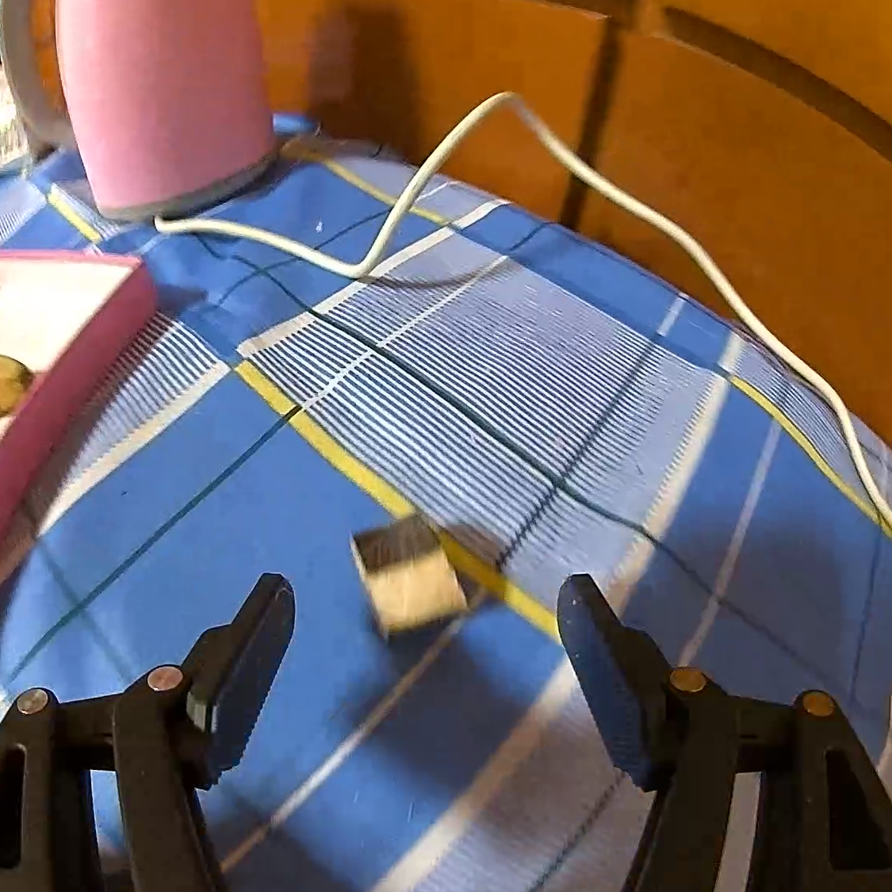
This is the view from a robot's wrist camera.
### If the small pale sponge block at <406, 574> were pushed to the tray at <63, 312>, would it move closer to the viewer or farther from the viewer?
Farther

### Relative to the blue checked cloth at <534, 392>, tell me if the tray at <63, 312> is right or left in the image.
Left

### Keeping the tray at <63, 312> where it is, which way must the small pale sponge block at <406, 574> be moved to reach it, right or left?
Left

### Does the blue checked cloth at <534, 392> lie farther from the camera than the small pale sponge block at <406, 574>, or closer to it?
Farther

